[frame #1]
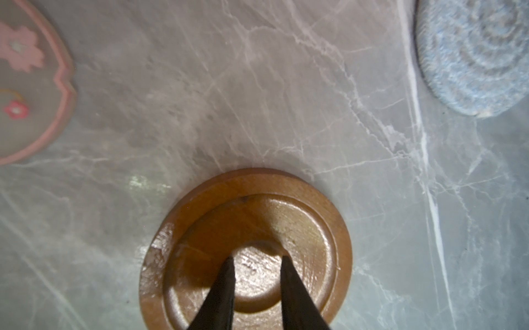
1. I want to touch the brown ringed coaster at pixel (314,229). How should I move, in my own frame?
31 mm to the right, 15 mm up, 10 mm forward
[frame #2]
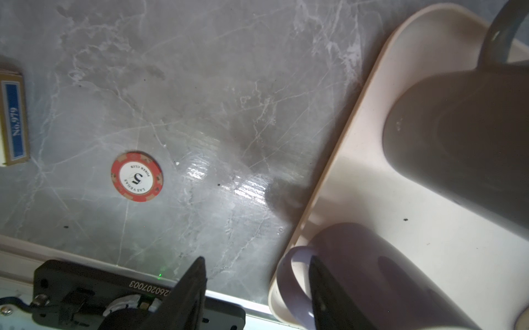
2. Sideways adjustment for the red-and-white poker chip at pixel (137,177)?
97 mm to the left
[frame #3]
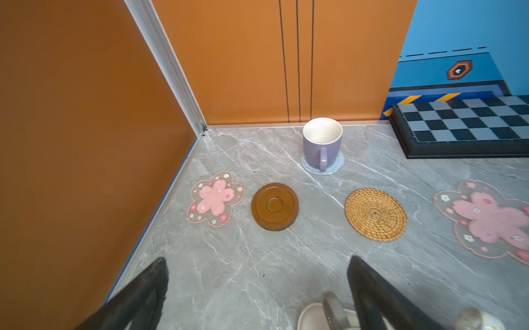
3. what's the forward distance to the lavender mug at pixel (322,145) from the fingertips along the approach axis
308 mm
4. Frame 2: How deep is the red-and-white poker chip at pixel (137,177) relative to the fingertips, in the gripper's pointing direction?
69 mm
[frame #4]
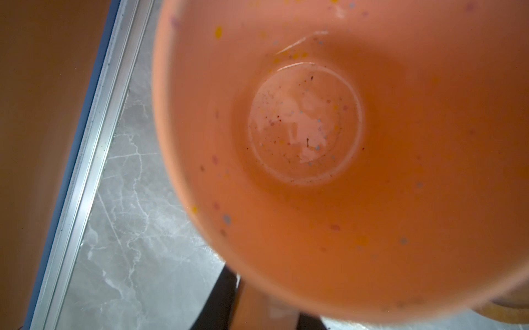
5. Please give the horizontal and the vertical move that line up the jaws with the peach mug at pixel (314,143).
38 mm to the right, 44 mm up
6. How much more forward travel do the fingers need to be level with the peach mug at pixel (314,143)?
49 mm
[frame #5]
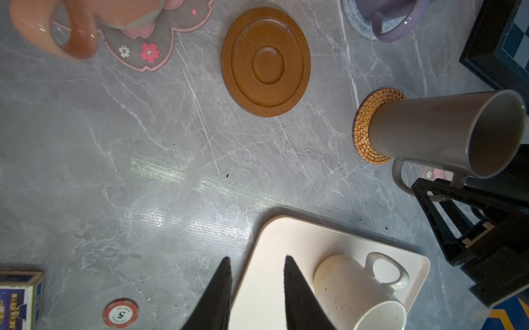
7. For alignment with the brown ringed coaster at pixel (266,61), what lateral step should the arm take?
13 mm to the right
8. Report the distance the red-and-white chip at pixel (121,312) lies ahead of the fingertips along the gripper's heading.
73 mm
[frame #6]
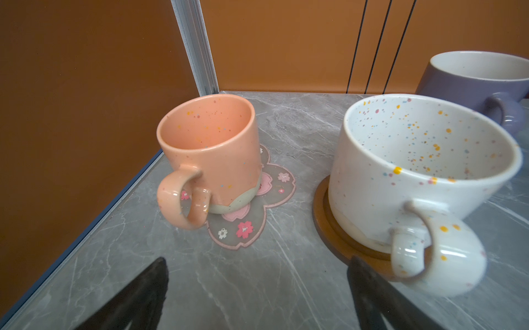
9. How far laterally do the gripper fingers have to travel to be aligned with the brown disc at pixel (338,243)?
73 mm to the right
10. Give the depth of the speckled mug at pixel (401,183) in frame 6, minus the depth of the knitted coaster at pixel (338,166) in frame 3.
-361 mm
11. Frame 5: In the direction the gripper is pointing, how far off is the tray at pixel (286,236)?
141 mm
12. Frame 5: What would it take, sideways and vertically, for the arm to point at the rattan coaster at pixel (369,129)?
170 mm to the right, 5 mm up
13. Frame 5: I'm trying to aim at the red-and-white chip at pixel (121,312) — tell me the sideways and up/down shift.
175 mm to the left, 183 mm down
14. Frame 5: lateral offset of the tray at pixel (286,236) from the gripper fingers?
46 mm to the right
